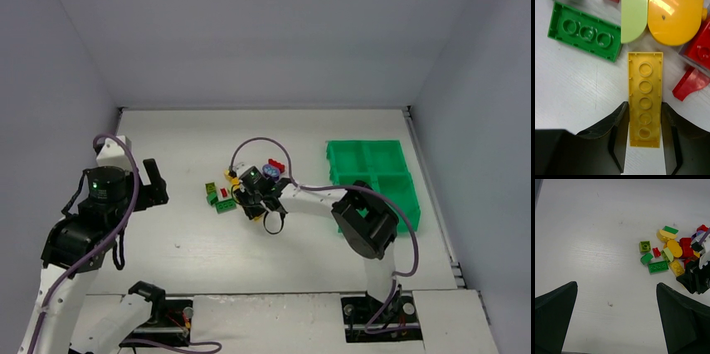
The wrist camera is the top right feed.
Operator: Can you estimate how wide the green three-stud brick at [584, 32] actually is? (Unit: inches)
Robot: 1.2 in
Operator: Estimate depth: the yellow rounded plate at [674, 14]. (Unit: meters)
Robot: 0.101 m
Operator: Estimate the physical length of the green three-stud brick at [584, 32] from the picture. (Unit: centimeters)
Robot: 6.4 cm
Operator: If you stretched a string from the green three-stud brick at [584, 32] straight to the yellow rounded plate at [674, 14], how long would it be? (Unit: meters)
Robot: 0.081 m
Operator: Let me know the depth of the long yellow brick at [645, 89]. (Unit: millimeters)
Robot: 137 mm
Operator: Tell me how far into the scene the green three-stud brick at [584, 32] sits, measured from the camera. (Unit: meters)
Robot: 0.132 m
